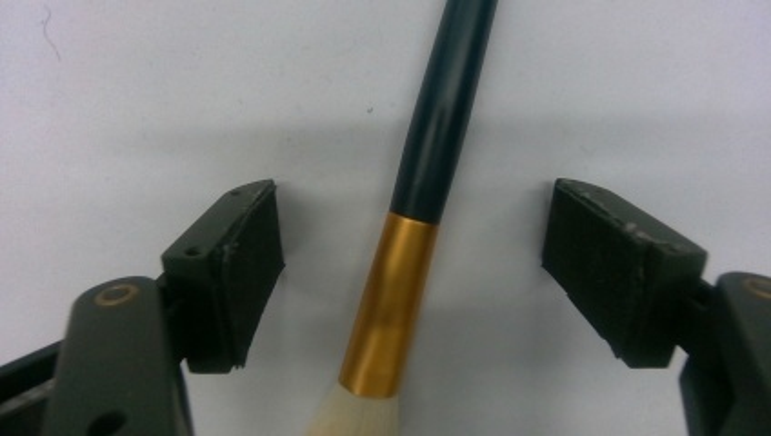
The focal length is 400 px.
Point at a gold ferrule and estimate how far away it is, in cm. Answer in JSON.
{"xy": [390, 306], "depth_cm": 9.4}
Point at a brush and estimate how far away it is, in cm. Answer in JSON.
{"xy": [360, 406], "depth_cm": 9.7}
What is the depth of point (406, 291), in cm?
9.4
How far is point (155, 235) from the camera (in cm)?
10.1
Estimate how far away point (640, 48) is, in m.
0.092
